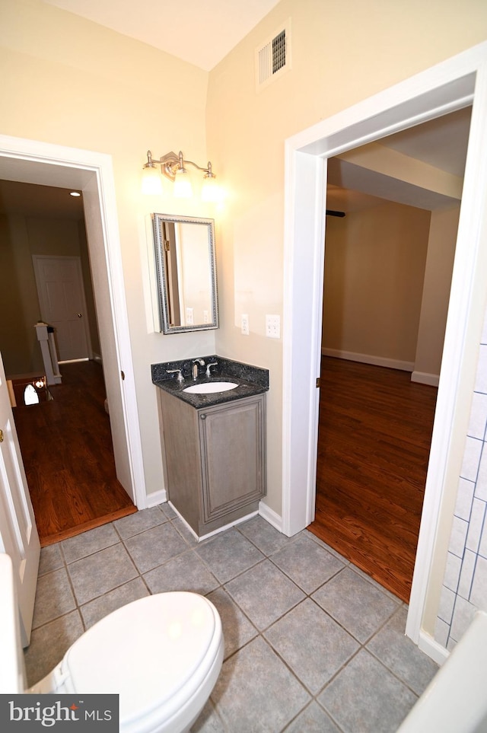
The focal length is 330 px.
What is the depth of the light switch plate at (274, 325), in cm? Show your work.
Opposite edges: (273, 314), (273, 338)
Real size: about 13.3 cm
Apparent size = 338 - 314 = 24 px
Depth = focal length * real size / apparent size = 330 * 13.3 / 24 = 182.9 cm
